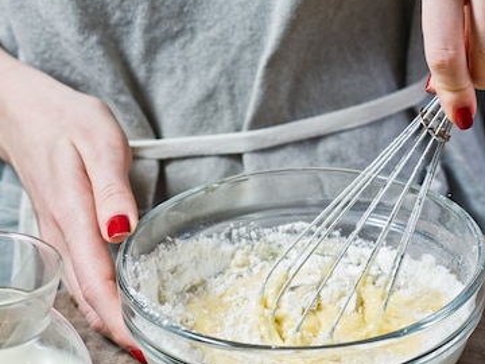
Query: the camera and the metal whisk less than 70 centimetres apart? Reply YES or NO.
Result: NO
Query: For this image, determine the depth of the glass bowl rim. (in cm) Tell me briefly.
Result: Looks like 78.1 centimetres.
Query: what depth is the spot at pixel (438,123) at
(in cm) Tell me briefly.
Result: The spot at pixel (438,123) sits about 87.7 centimetres away.
